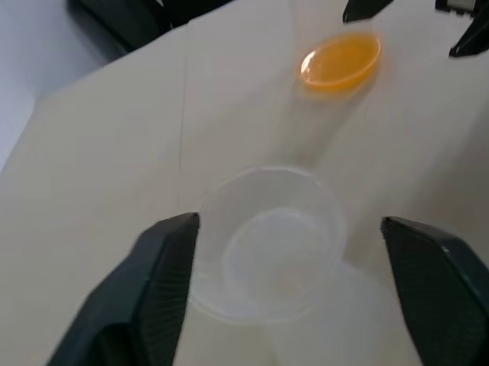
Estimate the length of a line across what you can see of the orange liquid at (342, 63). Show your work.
Real span ≈ 9.2 cm
Opposite edges: (299, 74), (379, 54)
Apparent span = √((379 − 299)² + (74 − 54)²) = 82 px
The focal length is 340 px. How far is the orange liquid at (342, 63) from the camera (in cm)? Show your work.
Distance from the camera = focal length × real span / apparent span = 340 × 9.2 / 82 = 38.1 cm
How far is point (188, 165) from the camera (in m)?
0.391
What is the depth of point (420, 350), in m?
0.078
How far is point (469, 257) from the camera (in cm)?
6.9
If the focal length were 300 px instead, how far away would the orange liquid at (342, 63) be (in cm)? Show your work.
Distance from the camera = focal length × real span / apparent span = 300 × 9.2 / 82 = 33.7 cm
